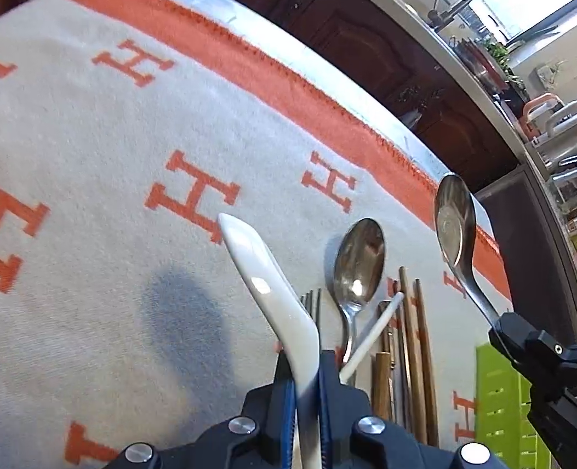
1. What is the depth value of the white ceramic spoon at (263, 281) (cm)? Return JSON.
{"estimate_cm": 11.4}
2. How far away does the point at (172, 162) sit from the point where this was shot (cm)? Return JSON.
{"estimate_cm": 17.7}
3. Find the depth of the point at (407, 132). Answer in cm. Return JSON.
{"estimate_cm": 44.3}
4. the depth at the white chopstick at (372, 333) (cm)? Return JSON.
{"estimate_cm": 19.7}
